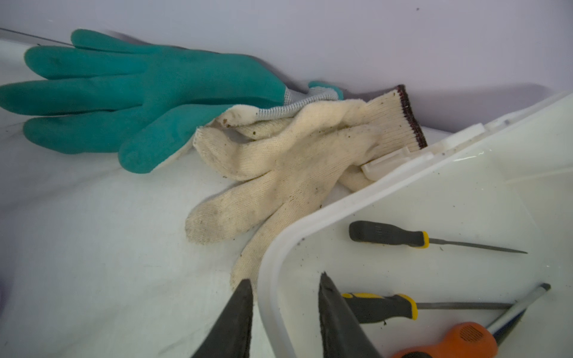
The green glove seen at (149, 93) lies to the gripper's left.
The arm's lateral step to align the jaws with the cream glove seen at (288, 167) is 0.3 cm to the right.
